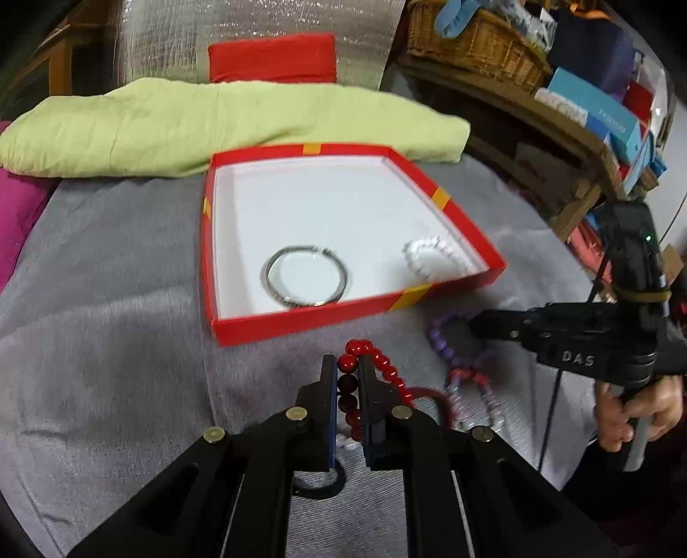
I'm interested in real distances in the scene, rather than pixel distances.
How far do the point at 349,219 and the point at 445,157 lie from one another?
34.6cm

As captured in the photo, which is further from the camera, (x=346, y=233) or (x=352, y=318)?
(x=346, y=233)

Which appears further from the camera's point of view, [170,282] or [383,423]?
[170,282]

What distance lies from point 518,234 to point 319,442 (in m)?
0.43

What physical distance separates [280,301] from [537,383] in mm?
237

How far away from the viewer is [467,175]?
0.47 m

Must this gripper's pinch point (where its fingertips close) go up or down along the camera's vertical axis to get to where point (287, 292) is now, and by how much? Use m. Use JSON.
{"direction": "up", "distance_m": 0.036}

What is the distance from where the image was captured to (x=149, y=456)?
0.340ft

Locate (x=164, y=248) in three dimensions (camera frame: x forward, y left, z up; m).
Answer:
(0.206, 0.169, 0.044)

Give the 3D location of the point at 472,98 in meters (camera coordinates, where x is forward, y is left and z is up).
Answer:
(0.541, -0.380, 0.575)

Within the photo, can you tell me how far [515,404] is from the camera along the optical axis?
168 millimetres

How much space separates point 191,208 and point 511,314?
32.6 centimetres

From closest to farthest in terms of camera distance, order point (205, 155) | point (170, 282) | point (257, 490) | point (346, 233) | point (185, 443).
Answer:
point (257, 490)
point (185, 443)
point (170, 282)
point (346, 233)
point (205, 155)

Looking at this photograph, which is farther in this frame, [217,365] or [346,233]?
[346,233]

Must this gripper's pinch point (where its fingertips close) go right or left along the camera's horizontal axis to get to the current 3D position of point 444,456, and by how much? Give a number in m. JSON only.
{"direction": "right", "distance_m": 0.028}

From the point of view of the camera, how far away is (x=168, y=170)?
26.8 centimetres

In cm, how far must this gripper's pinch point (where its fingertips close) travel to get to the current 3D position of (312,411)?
4.8

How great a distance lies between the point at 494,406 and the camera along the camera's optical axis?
0.542 ft

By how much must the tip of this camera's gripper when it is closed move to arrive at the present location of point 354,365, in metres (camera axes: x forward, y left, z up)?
(-0.012, -0.006, 0.002)

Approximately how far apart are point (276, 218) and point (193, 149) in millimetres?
176

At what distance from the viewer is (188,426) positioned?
0.408ft

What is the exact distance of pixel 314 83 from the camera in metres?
0.62

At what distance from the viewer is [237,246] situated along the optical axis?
214 millimetres

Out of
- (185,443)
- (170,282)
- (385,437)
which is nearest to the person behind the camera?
(385,437)

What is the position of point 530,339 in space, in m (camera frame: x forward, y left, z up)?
(0.146, -0.129, -0.031)

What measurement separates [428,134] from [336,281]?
38.3cm

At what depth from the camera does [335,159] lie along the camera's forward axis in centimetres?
34.9
